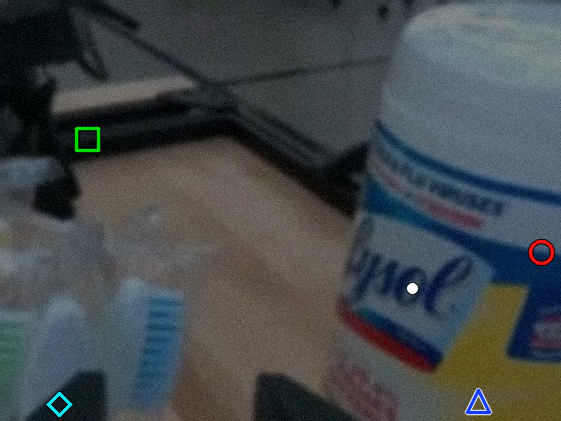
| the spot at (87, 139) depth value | 658mm |
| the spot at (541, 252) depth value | 247mm |
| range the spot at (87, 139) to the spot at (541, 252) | 489mm |
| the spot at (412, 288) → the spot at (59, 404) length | 197mm |
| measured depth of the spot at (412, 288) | 271mm |
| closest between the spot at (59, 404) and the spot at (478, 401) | the spot at (59, 404) |
